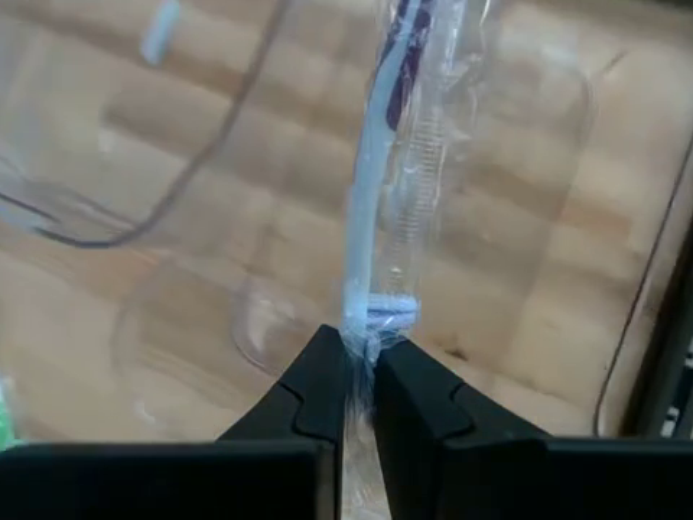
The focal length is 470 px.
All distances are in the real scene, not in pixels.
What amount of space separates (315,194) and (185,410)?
13.7 centimetres

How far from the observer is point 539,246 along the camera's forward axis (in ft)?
0.840

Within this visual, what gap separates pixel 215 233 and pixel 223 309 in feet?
0.140

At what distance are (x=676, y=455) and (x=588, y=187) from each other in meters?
0.253

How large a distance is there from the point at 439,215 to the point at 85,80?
0.222 meters

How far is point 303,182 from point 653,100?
19.7 centimetres

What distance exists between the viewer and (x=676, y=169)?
0.261m

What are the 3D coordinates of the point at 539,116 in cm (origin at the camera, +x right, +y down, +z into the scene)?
(10.6, -7.9, 26.4)

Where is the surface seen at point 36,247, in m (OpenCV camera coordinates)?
(-0.177, -0.007, 0.255)

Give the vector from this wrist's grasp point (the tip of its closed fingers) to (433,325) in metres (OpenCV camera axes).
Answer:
(0.042, 0.016, 0.141)

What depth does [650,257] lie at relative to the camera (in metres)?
0.255

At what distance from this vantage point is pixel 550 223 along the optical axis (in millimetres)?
257

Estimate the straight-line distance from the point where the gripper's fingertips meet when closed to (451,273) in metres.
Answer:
0.154

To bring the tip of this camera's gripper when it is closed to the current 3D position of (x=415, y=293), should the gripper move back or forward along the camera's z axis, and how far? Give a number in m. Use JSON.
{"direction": "forward", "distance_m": 0.144}

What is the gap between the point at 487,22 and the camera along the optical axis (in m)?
0.271

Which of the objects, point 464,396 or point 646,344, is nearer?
point 464,396

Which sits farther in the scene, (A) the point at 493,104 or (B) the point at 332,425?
(A) the point at 493,104

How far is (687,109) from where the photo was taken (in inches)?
10.41

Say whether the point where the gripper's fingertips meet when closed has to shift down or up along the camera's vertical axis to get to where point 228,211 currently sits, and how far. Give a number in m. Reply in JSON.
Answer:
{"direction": "up", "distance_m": 0.045}

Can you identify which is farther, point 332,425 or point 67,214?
point 67,214

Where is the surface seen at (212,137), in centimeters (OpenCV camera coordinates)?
(-7.7, -7.0, 26.3)

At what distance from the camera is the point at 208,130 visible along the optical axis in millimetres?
264

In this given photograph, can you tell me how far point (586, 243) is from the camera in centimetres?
25.6

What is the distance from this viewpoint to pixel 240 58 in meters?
0.269

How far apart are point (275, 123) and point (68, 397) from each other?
19.1 centimetres
